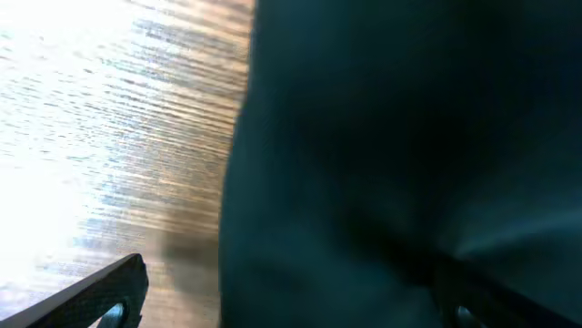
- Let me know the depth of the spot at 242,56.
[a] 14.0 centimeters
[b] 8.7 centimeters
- b
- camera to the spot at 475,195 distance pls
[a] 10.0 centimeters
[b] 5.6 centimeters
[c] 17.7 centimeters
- a
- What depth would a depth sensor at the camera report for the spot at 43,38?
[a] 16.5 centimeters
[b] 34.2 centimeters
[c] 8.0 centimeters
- c
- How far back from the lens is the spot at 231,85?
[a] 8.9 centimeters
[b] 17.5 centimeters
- a
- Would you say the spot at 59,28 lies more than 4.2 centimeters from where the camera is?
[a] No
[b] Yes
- b
